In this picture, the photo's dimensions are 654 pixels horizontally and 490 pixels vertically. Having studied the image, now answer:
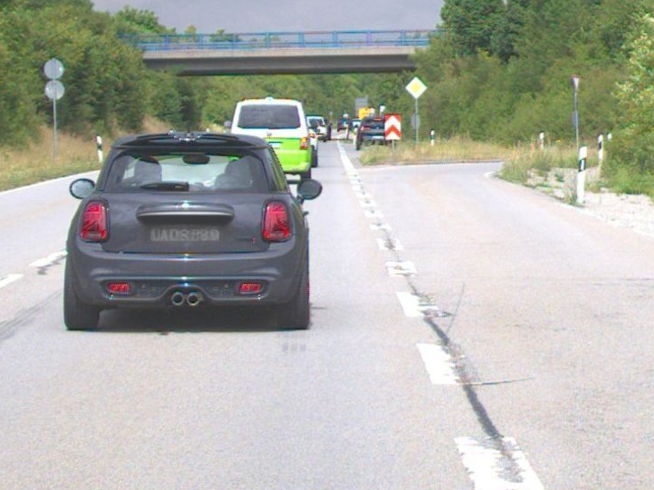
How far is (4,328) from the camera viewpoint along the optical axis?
73.8ft

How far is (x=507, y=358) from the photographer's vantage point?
65.0ft

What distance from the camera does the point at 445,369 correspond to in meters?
19.0

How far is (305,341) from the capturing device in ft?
70.2

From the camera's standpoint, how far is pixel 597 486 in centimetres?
1278
